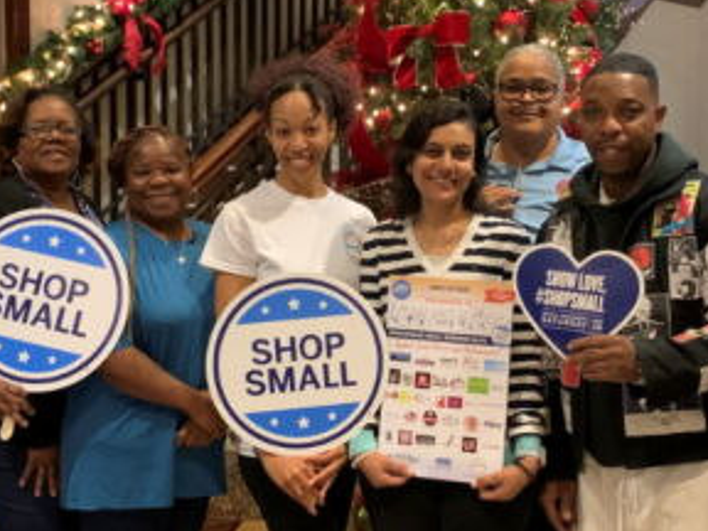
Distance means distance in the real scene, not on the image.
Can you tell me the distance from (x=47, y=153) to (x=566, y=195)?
113 cm

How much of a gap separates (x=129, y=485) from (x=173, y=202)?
0.60 m

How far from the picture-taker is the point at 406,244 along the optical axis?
1.98 meters

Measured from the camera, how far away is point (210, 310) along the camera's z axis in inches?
85.5

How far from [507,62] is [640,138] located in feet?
1.91

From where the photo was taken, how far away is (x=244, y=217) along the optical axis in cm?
208

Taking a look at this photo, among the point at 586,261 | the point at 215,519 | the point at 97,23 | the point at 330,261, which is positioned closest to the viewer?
the point at 586,261

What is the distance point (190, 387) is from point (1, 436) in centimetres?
38

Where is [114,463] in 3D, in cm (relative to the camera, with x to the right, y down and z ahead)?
(-49, 40, 208)

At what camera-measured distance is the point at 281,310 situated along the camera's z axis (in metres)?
1.96

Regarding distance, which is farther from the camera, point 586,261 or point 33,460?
point 33,460

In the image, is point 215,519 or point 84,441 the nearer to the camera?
point 84,441

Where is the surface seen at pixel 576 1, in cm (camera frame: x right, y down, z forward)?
(83, -98, 386)

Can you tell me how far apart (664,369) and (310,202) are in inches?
31.3

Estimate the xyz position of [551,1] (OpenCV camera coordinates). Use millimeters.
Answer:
(708, -944, 3727)

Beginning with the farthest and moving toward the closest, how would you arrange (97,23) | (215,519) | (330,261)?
(97,23)
(215,519)
(330,261)

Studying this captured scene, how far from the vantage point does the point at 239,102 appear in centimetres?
633

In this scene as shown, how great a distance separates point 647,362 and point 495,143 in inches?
38.4

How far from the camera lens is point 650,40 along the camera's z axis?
17.2 feet

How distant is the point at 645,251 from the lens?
181 centimetres

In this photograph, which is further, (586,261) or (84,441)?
(84,441)

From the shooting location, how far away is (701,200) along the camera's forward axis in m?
1.79

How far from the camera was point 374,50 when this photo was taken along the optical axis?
3.87 meters
